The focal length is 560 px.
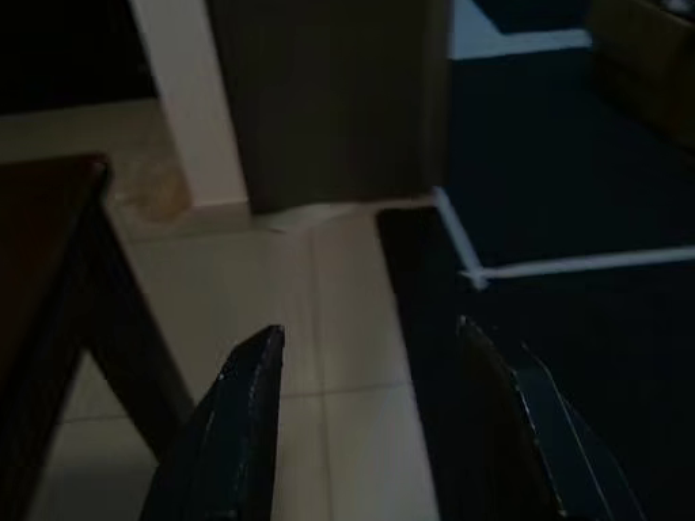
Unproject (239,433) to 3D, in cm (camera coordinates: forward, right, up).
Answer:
(7.6, -1.5, -2.4)

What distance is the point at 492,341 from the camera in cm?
9.5

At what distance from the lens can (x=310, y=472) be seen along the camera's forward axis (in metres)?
0.819

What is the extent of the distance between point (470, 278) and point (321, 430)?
432 millimetres

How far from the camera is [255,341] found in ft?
0.344

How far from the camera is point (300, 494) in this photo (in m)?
0.796

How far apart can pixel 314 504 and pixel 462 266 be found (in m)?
0.554

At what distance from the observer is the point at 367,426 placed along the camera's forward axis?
0.868m

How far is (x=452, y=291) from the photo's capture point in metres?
1.076

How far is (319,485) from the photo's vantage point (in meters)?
0.804

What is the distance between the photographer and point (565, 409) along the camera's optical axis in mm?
79

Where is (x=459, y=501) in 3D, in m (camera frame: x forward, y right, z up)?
(0.774, 0.157, -0.340)

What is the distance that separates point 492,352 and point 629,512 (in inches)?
1.19

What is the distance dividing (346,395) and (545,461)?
864 mm

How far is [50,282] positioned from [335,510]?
618mm

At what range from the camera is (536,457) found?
0.241 feet

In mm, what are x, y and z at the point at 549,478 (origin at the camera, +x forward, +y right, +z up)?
(70, 25, -28)
